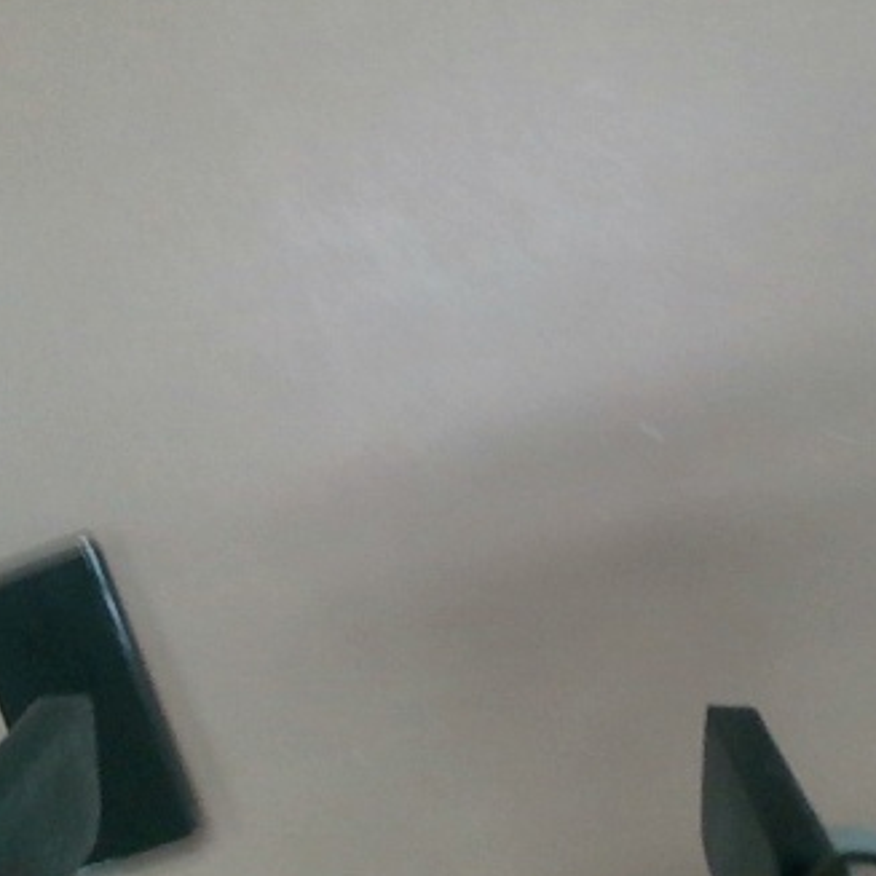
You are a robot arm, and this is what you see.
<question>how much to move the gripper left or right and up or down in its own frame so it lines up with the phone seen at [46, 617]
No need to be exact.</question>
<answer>The gripper should go 20 centimetres left and 11 centimetres down.</answer>
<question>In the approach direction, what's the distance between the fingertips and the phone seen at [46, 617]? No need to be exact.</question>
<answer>Roughly 33 centimetres.</answer>
